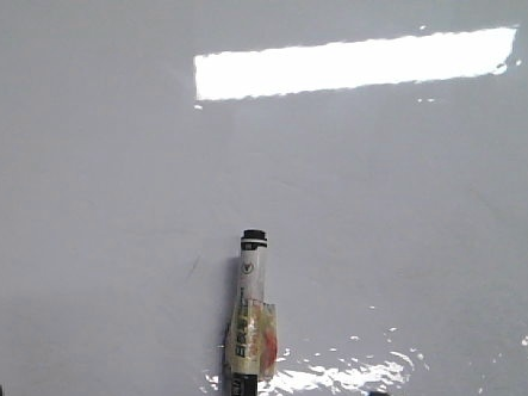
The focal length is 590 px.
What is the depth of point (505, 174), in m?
0.367
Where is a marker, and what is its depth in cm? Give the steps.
Pixel: (243, 348)
Edge pixels: (227, 353), (260, 356)
Size in pixels = sqrt((260 - 227)**2 + (356 - 353)**2) = 33 px
True size ~ 1.9 cm
Distance from the camera = focal length * true size / size in pixels = 590 * 1.9 / 33 = 34.0 cm
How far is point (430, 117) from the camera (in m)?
0.372
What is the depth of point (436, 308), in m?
0.354
